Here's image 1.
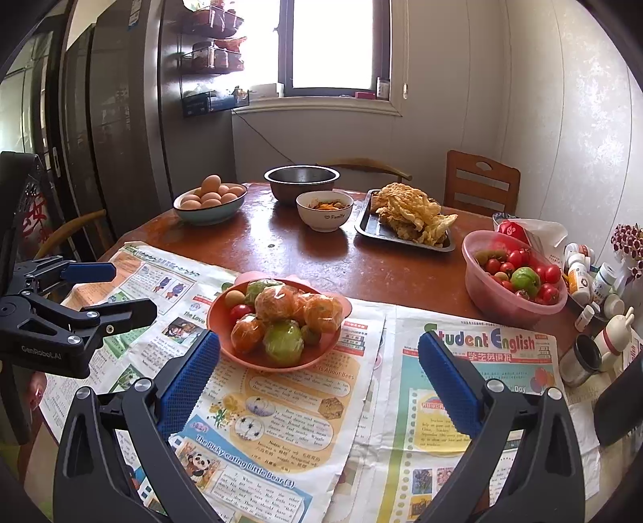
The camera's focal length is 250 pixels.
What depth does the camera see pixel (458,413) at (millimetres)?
Roughly 65 mm from the viewpoint.

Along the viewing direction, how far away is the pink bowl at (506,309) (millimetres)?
It's 260 mm away.

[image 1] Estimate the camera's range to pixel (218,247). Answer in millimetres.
Roughly 439 mm.

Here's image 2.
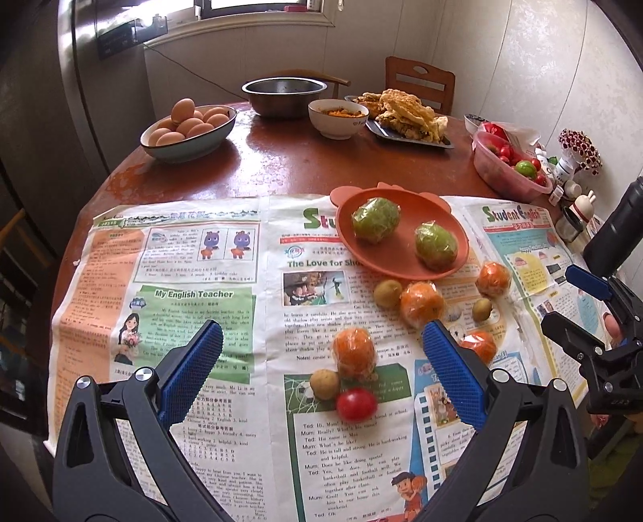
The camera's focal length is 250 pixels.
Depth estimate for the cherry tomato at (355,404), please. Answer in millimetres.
150 mm.

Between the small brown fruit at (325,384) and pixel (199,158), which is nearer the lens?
That would be the small brown fruit at (325,384).

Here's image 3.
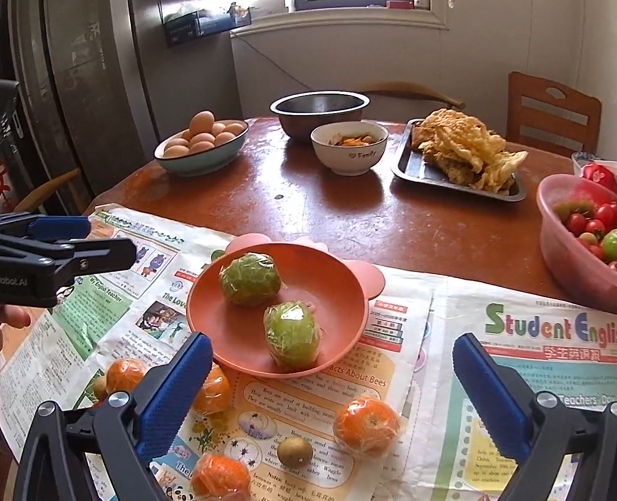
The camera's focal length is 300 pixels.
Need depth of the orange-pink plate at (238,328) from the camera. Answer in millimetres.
Its depth is about 250 mm.

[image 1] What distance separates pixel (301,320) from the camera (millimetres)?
I'd say 267 mm.

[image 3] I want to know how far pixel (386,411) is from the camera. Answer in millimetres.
Pixel (386,411) sits about 162 mm away.

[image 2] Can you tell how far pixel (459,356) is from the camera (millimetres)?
Its depth is about 79 mm.

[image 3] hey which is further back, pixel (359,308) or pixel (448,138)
Pixel (448,138) is farther.

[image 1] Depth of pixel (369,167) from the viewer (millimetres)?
I'd say 1186 mm.

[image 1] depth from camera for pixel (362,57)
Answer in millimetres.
It's about 956 mm away.

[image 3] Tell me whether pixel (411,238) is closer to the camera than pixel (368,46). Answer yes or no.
yes

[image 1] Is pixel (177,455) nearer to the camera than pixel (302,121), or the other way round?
It looks like pixel (177,455) is nearer.

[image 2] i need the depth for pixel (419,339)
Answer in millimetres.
Maybe 207 mm.

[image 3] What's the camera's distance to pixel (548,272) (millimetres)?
Looks like 256 mm.

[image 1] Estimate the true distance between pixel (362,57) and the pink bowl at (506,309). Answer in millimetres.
~1362 mm

